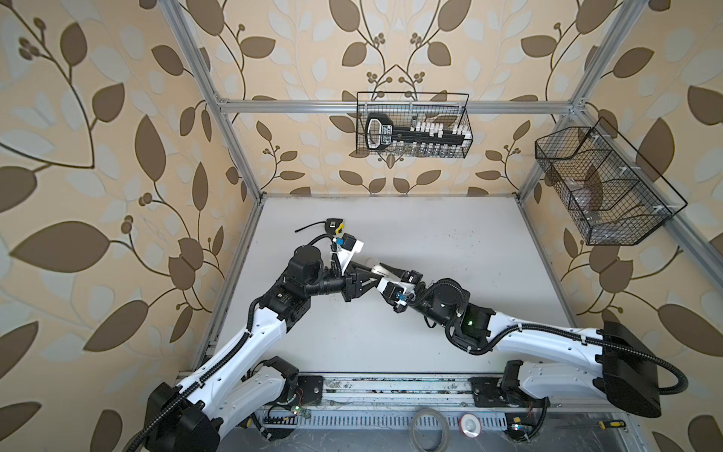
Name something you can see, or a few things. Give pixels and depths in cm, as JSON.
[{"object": "grey tape roll", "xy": [420, 412], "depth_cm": 68.8}, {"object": "black yellow screwdriver", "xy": [613, 423], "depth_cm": 69.6}, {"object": "white round disc", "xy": [470, 425], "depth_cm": 70.0}]
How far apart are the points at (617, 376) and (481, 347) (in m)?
0.206
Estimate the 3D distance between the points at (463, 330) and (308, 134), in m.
0.837
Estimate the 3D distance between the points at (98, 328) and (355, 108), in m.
0.841
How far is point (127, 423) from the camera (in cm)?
61.5
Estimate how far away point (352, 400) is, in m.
0.739
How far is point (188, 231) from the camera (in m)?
0.817
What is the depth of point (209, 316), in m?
0.935
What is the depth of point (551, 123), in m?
0.995
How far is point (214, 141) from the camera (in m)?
0.944
